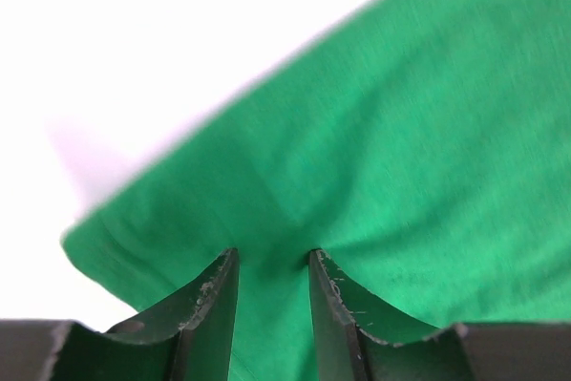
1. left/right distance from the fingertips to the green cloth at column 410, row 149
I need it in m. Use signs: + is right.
0.06
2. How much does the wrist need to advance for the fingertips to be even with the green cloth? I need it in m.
0.03
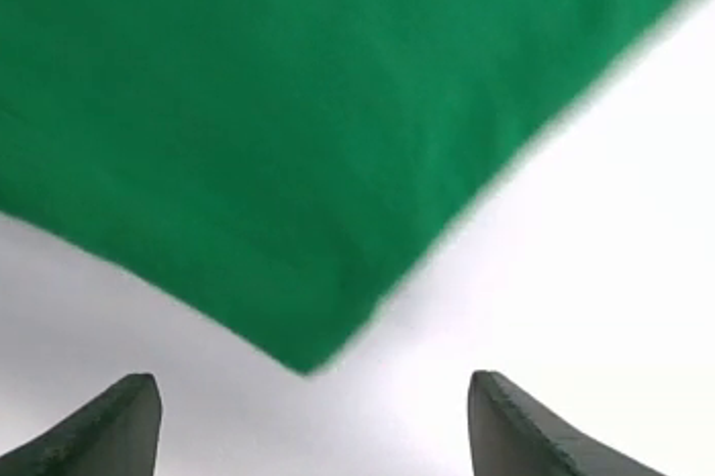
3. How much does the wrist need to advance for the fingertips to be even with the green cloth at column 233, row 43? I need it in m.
0.04
